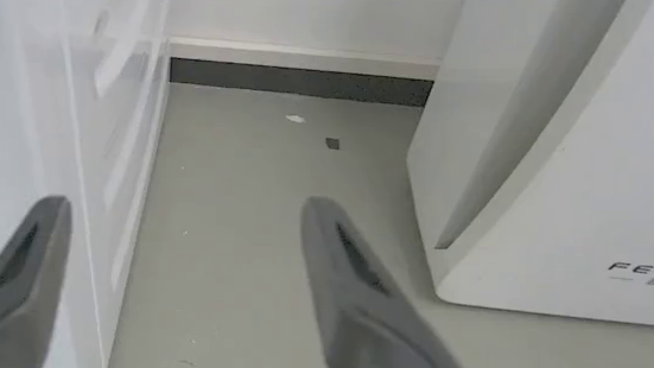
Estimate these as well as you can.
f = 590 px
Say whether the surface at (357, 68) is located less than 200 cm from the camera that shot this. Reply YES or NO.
YES.
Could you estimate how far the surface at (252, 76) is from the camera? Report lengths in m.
0.830 m.
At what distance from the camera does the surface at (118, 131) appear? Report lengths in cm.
41.9 cm.
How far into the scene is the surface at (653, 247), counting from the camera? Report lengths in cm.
53.7 cm.
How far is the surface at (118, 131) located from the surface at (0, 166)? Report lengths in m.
0.198 m.
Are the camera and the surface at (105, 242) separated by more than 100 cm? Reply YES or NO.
NO.
